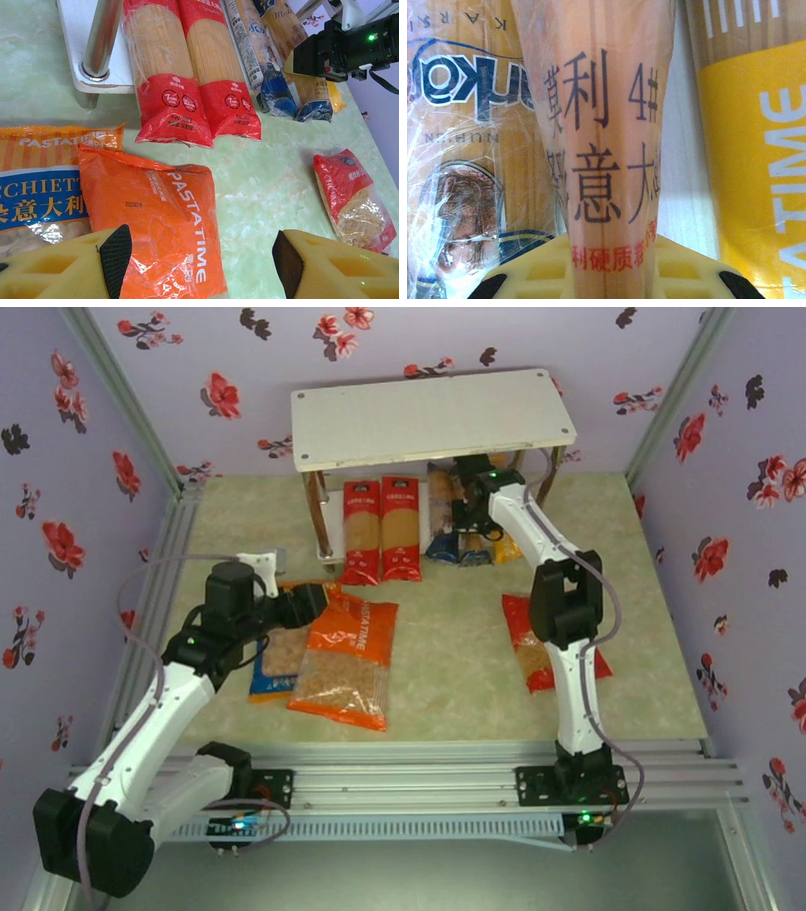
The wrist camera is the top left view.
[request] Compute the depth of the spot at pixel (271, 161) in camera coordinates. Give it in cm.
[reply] 44.4cm
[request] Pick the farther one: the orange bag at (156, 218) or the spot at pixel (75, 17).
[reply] the spot at pixel (75, 17)
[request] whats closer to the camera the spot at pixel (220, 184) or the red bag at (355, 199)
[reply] the spot at pixel (220, 184)
